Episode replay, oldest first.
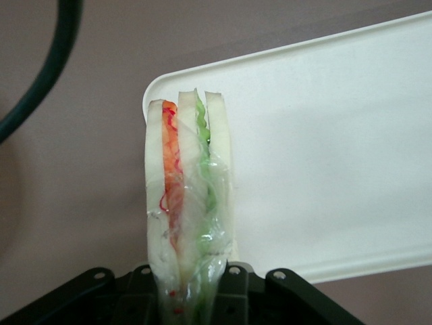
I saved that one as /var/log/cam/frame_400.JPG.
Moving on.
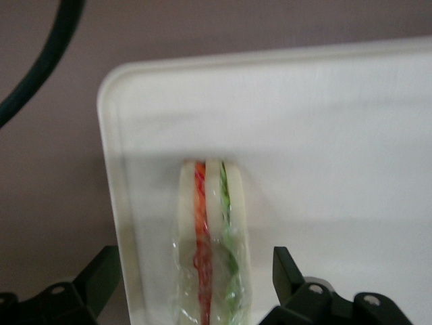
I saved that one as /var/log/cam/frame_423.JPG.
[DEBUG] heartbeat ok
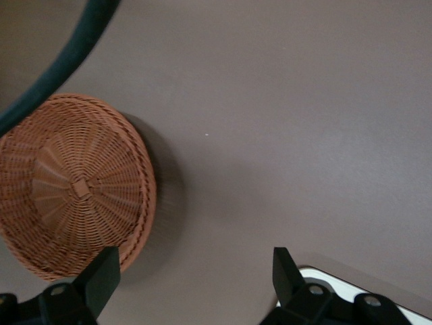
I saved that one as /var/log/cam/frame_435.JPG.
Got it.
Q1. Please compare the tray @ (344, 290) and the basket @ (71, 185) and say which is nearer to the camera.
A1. The tray is closest.

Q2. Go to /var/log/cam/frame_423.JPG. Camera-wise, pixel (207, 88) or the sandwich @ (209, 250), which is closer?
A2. The nearer one is the sandwich @ (209, 250).

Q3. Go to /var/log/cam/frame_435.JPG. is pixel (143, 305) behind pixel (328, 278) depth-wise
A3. yes

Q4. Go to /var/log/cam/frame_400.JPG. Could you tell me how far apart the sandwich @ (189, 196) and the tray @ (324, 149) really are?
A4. Looks like 21.7 centimetres.

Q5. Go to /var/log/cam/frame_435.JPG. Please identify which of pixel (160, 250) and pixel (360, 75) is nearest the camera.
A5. Pixel (360, 75).

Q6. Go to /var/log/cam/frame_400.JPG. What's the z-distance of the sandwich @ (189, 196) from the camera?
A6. 12.3 centimetres.

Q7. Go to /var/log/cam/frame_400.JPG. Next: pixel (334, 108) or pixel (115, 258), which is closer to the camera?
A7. Pixel (334, 108) is closer.

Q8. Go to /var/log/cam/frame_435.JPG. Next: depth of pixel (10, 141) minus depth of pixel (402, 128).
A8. Estimated 7.3 centimetres.

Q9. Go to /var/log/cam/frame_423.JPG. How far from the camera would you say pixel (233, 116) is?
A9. About 21.1 centimetres from the camera.

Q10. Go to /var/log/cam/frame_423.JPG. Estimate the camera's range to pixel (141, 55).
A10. Approximately 21.1 centimetres.

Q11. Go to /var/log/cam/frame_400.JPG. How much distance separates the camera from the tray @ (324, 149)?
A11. That's 29.2 centimetres.

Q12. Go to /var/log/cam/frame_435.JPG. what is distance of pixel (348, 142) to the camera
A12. 35.8 centimetres.

